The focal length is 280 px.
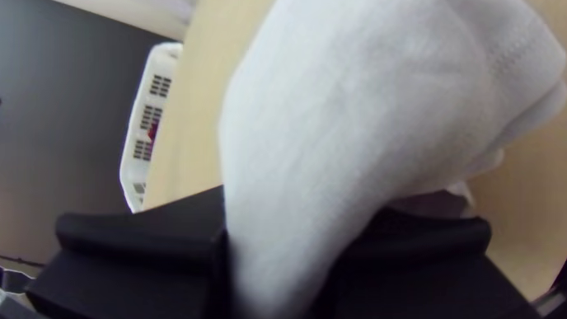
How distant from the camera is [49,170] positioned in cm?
123.2

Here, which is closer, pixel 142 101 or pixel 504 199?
pixel 504 199

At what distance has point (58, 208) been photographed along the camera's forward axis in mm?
1320

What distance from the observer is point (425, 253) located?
4.3cm

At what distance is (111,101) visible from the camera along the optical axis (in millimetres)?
1372

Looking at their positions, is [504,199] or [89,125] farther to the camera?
[89,125]

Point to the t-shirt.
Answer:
(382, 67)

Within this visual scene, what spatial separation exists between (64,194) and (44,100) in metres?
0.572

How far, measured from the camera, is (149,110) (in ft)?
3.352

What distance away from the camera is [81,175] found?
1372mm

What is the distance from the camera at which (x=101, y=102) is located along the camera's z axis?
1338 millimetres

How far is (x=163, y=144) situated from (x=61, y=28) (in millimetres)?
1172

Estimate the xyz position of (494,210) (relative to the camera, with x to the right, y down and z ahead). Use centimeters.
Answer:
(14.4, 4.3, 15.4)

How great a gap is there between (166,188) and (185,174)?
0.401ft

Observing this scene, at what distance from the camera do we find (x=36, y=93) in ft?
3.537

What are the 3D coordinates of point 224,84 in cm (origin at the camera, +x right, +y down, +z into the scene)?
(-9.8, -12.3, 45.0)

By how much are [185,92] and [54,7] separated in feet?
4.125

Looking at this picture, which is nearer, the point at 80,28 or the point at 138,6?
the point at 138,6
